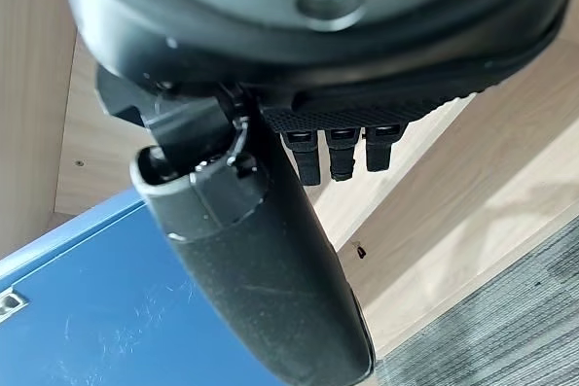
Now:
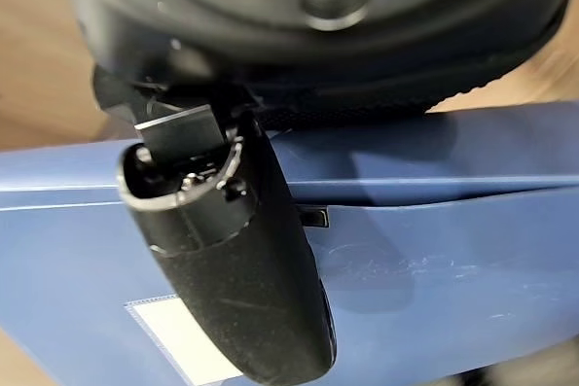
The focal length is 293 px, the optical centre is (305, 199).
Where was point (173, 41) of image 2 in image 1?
on the gripper
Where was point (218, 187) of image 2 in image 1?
moved
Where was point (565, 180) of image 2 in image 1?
out of view
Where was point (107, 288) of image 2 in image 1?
out of view
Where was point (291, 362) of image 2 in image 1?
on the gripper
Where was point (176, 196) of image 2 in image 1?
moved
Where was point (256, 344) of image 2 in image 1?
on the gripper
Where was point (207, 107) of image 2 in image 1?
on the gripper
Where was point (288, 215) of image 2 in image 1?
on the gripper
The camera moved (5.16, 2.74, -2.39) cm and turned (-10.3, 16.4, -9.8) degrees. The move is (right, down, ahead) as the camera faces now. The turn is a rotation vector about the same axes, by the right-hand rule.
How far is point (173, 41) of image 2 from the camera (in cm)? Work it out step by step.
Match in image 1: it moves with the camera, so can't triangulate
Depth ≈ 4.6 cm
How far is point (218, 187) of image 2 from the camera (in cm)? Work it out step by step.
Match in image 1: it moved, so can't triangulate
Depth ≈ 4.8 cm
